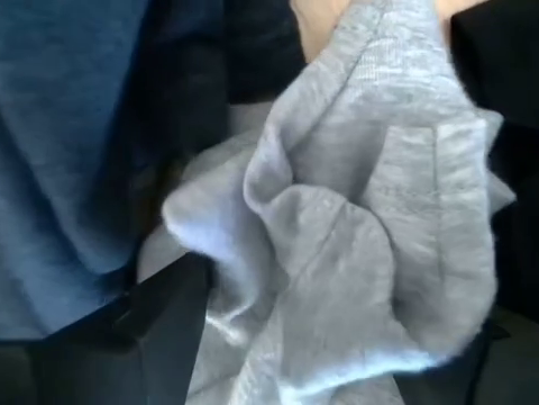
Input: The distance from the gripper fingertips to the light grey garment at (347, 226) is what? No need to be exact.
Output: 3 cm
